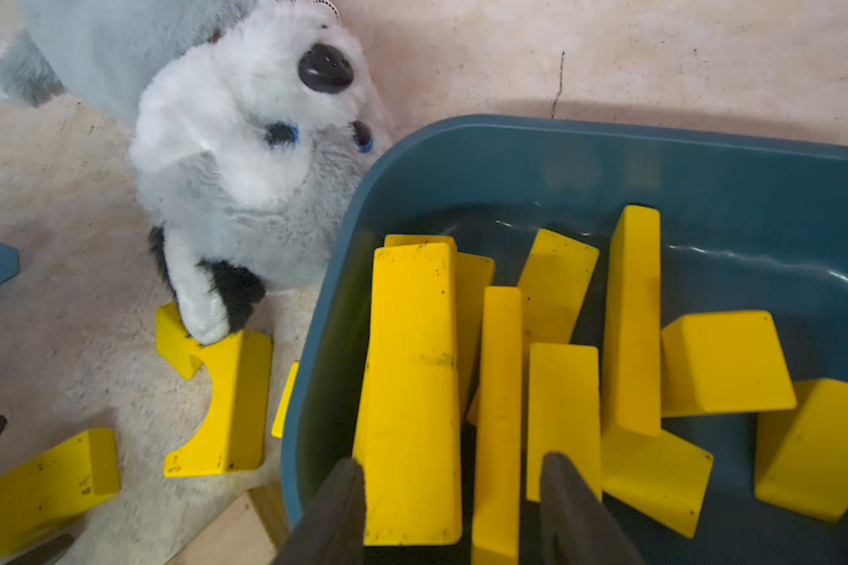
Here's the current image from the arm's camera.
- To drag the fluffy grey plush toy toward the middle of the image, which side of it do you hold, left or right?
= right
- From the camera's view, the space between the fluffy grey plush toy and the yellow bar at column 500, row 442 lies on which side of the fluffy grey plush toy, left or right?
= right
